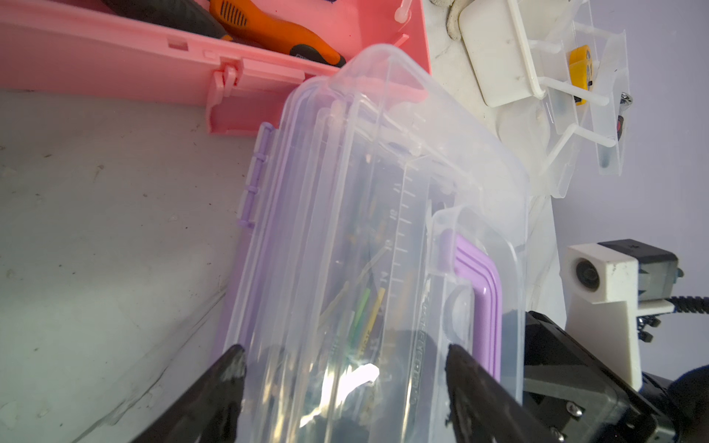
Query: Before grasping the pink toolbox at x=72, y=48, what lateral and vertical alignment move is needed? Roughly is fine. Don't use digits.
Result: left: eleven centimetres and up: ten centimetres
Query: What is the forward (approach-axis) distance from the jaw tips to the pink toolbox? Roughly is fine. Don't use digits.
Result: five centimetres
